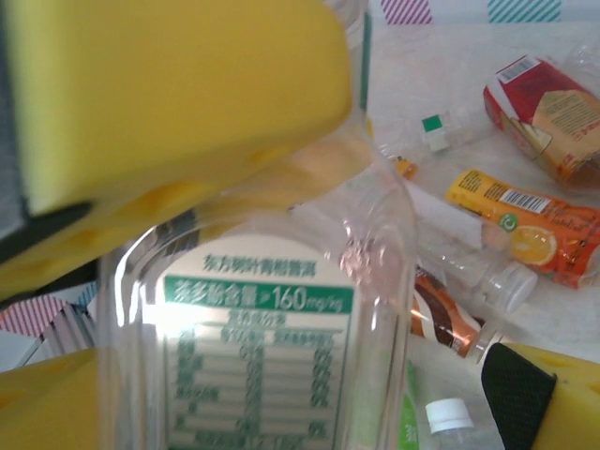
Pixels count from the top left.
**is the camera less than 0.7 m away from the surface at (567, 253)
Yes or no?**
Yes

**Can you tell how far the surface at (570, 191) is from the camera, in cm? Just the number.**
32.8

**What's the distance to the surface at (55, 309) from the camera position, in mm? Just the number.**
703

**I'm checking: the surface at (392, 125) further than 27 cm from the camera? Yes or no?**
Yes

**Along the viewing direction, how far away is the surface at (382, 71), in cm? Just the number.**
57.0

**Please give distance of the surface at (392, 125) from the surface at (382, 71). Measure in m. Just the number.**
0.121

